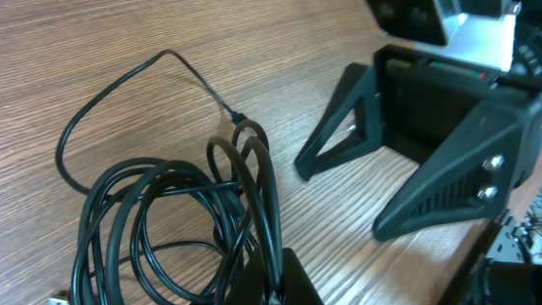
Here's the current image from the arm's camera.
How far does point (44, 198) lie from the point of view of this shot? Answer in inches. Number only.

8.9

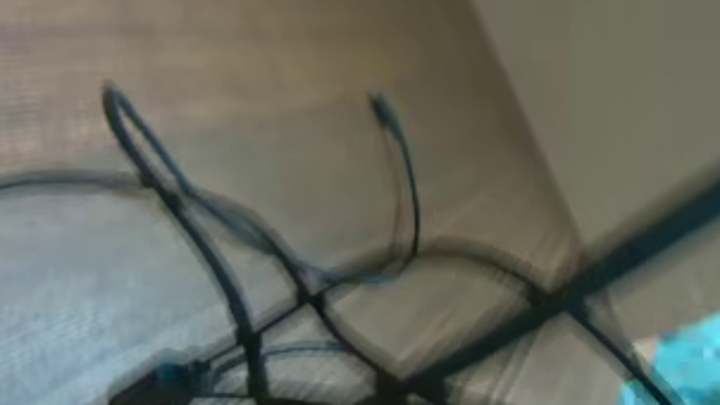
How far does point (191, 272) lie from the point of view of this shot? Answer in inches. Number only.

14.6

